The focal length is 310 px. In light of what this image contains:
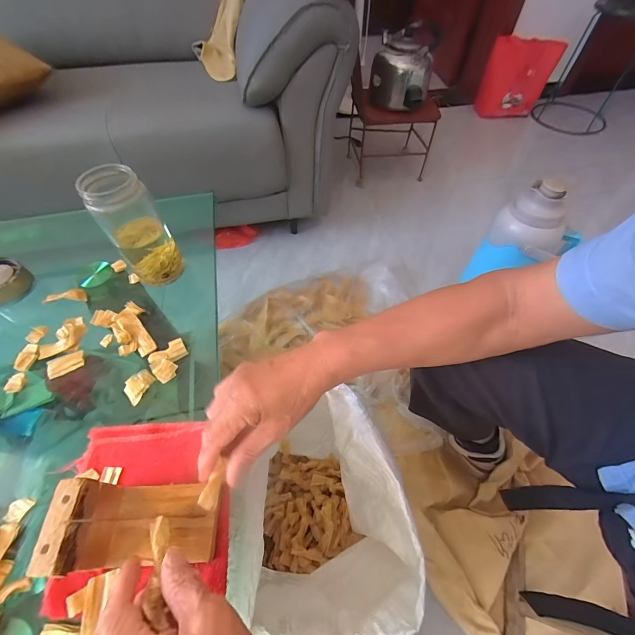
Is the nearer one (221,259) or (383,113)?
(221,259)

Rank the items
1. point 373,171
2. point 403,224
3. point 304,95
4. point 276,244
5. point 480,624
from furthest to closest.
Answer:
point 403,224 → point 373,171 → point 276,244 → point 304,95 → point 480,624

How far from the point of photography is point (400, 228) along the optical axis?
1472 millimetres

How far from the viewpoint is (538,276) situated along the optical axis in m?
0.289

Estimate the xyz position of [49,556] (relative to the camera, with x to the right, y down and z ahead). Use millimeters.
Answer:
(-184, 164, 213)

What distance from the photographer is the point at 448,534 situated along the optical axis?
585mm

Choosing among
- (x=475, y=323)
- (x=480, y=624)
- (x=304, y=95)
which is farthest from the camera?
(x=304, y=95)

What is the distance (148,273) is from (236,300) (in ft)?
1.844

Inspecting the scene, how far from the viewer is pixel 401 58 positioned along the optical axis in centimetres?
104.5

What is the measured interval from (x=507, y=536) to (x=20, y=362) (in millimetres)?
801

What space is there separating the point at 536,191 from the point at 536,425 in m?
0.555

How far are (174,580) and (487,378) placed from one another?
364mm

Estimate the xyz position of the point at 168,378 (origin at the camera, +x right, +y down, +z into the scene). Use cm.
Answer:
(-18.0, 7.4, 37.3)

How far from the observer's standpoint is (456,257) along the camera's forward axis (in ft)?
5.312

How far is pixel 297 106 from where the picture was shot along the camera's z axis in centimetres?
70.6

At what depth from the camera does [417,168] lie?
4.522 feet

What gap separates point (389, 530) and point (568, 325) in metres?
0.364

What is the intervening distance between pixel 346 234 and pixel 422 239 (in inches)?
17.31

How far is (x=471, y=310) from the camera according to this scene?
0.318 m

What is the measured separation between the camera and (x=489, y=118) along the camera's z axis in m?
1.817

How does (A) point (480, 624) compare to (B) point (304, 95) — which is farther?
(B) point (304, 95)

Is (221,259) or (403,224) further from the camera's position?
(403,224)

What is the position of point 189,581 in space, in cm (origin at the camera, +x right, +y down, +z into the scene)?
(-8.7, 18.0, 21.1)
